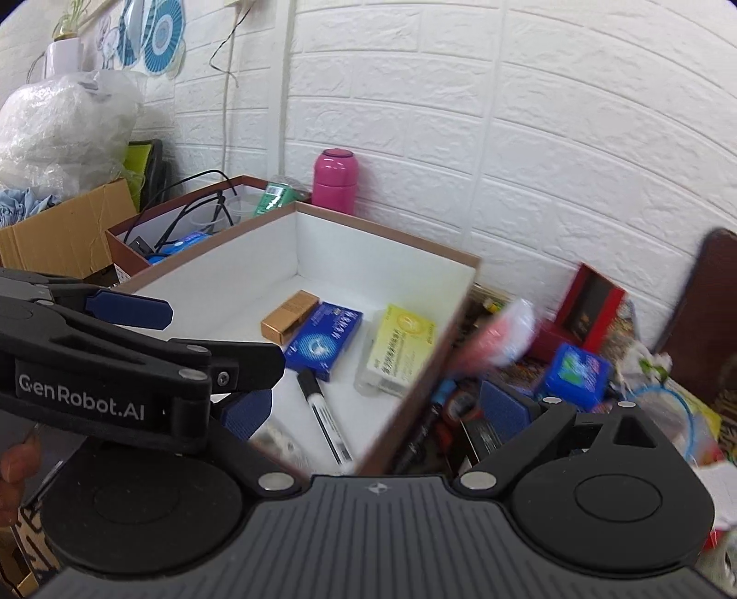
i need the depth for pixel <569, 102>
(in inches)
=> Roughly 12.0 inches.
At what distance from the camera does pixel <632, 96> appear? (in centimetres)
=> Depth: 26.0 centimetres.
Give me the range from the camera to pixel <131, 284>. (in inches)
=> 10.2 inches or so.
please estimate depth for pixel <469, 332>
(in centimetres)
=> 41.1 centimetres, roughly.
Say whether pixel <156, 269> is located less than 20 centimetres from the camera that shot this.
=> no
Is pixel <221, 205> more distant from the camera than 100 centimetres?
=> no
